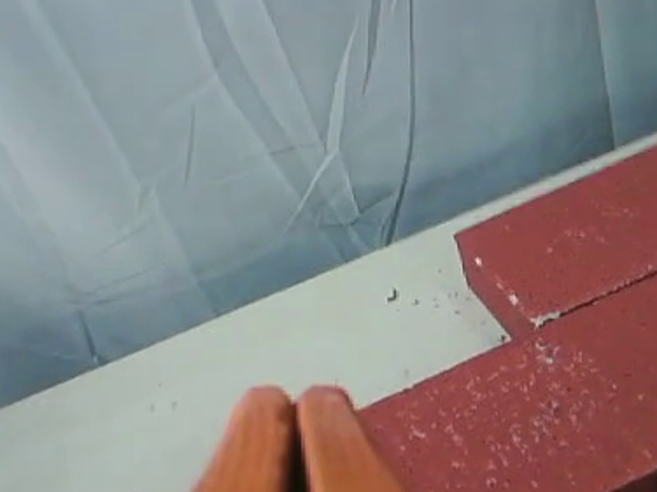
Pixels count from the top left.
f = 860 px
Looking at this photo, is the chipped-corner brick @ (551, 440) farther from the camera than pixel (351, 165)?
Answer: no
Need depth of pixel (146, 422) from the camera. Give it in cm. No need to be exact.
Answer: Close to 64 centimetres.
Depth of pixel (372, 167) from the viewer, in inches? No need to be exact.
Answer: Looks like 30 inches.
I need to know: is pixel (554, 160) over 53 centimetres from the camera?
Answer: yes
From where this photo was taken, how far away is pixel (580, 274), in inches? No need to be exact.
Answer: Looks like 22 inches.
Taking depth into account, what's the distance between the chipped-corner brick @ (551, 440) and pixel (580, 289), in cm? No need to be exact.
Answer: The distance is about 12 centimetres.
